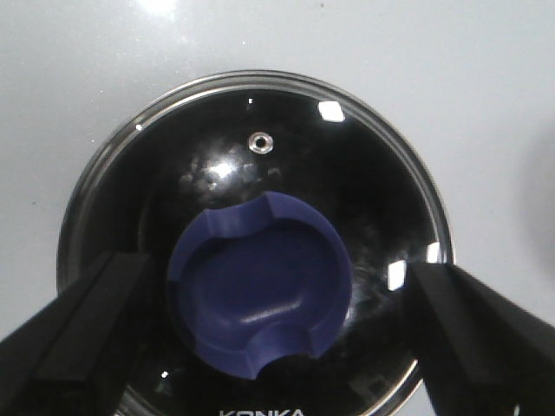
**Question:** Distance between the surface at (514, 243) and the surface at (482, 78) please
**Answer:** roughly 0.113 m

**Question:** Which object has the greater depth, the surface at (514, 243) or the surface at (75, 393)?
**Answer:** Probably the surface at (514, 243).

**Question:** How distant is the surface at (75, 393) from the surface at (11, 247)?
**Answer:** roughly 0.239 m

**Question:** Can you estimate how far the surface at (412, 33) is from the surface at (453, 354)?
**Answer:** roughly 0.253 m

